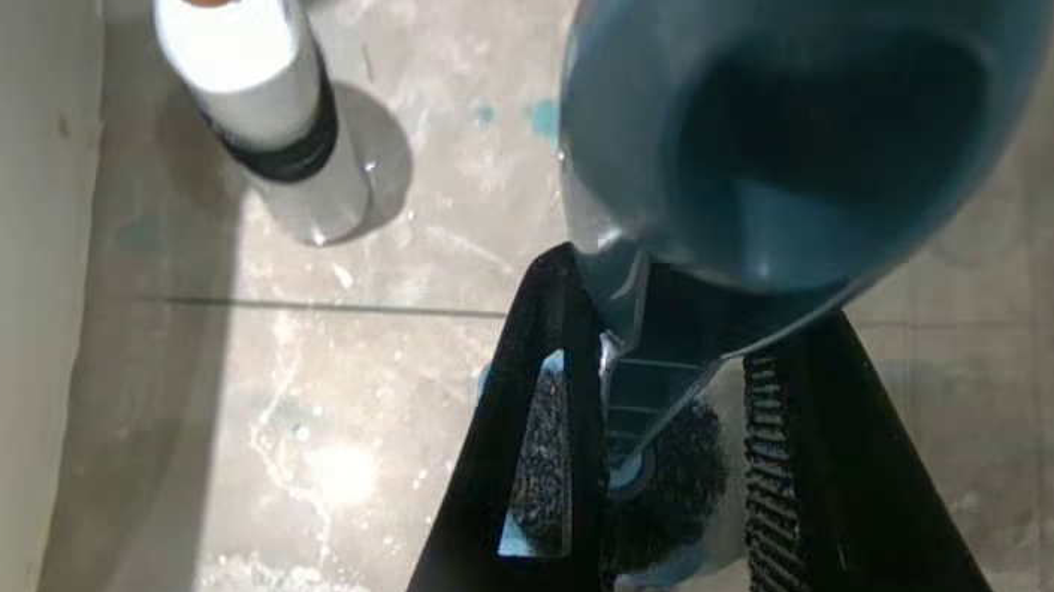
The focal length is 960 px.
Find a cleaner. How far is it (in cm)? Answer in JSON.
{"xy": [232, 21], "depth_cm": 36.0}
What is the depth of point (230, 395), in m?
0.570
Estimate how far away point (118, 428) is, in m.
0.560
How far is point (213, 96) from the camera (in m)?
0.381
